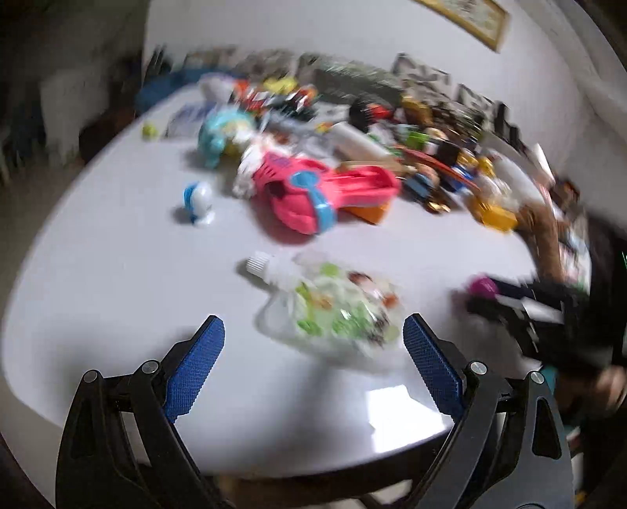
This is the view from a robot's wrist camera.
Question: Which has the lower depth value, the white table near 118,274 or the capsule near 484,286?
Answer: white table

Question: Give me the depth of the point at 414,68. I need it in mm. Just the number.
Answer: 1347

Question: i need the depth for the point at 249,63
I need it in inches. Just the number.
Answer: 43.8

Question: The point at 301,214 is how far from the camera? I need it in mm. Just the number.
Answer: 175

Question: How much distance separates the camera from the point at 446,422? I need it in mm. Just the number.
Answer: 118

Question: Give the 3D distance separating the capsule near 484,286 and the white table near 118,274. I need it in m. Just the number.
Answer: 0.289

